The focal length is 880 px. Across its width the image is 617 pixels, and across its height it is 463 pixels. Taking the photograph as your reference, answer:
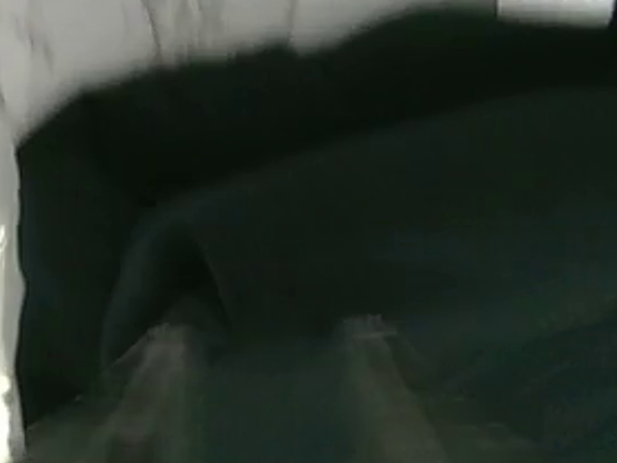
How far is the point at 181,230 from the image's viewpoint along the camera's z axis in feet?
0.565

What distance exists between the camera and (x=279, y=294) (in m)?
0.179

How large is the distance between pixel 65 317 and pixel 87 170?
0.147 feet

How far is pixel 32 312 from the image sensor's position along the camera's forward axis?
0.228 m

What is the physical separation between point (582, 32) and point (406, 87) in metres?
0.053

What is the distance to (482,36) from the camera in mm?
227

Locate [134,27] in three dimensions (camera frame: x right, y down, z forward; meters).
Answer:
(-0.041, -0.048, 0.202)

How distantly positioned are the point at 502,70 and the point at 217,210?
0.096 meters

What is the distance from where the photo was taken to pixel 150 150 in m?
0.202

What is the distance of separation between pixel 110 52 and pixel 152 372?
110 millimetres

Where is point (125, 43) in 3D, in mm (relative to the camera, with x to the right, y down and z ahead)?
(-43, -44, 203)

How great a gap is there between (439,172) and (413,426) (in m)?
0.107

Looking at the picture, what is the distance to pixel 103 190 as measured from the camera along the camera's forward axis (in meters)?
0.197

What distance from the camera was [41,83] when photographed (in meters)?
0.198

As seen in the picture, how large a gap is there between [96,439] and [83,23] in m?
0.128

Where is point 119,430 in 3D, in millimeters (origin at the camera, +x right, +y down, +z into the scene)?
(-21, 22, 94)

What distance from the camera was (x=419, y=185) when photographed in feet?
0.637

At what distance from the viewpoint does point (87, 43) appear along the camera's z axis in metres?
0.198
